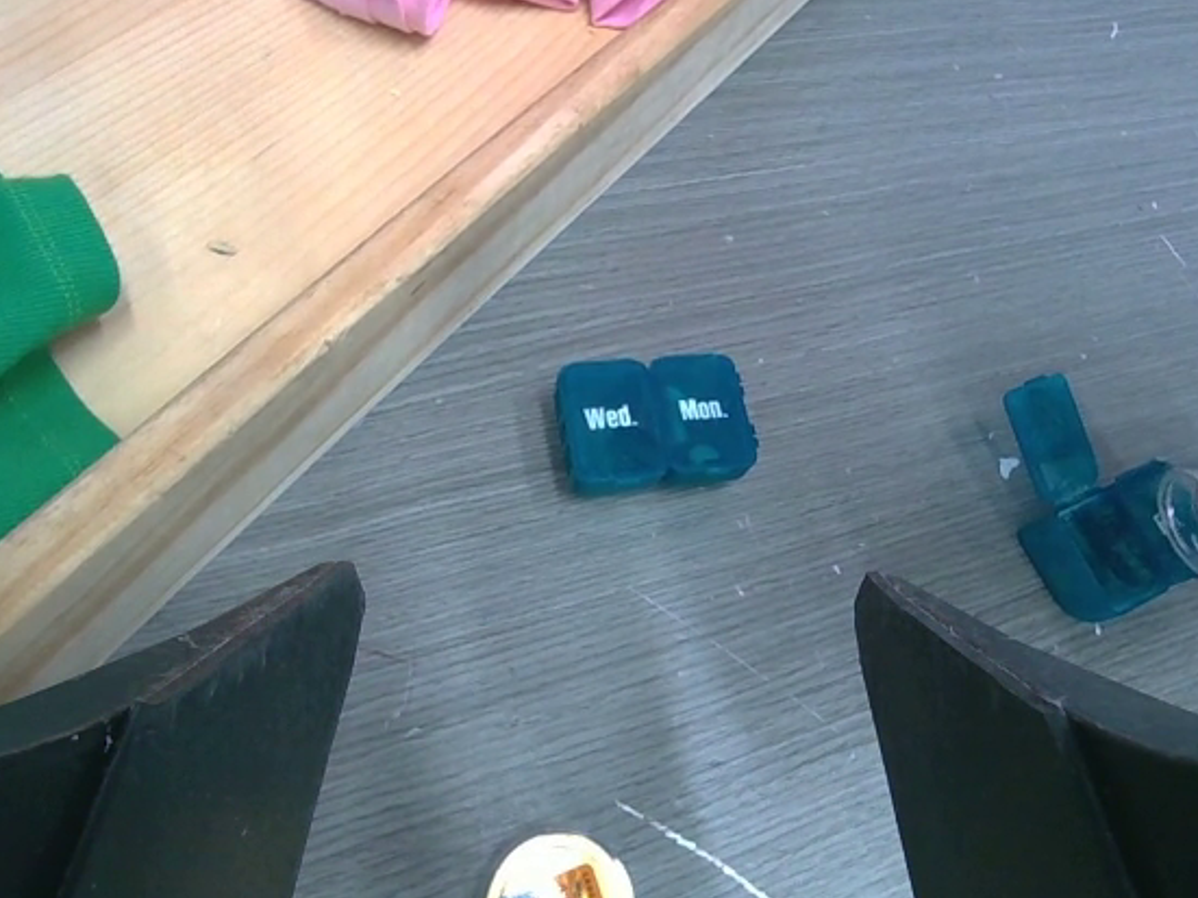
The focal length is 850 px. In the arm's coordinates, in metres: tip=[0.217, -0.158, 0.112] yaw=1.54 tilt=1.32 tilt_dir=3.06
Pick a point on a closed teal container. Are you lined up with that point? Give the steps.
Closed teal container: pixel (655, 420)
Where the gripper would land, going straight down: (534, 700)
Offset right in the image ~ 0.030 m
Offset up in the image ~ 0.080 m
Image right, in the arm's axes = (cos(yaw), sin(yaw)) = (cos(1.54), sin(1.54)) = (0.031, 1.000)
Image up, in the arm's axes = (-sin(yaw), cos(yaw)) = (-1.000, 0.031)
Move = offset right * image right + offset up * image up = 0.030 * (0.031, 1.000) + 0.080 * (-1.000, 0.031) = (-0.079, 0.032) m
Target = tip + move = (0.217, -0.158) + (-0.079, 0.032) = (0.138, -0.126) m
Distance to move = sqrt((-0.079)**2 + 0.032**2) = 0.085 m
Lined up (within 0.02 m)? 0.085 >= 0.02, so no
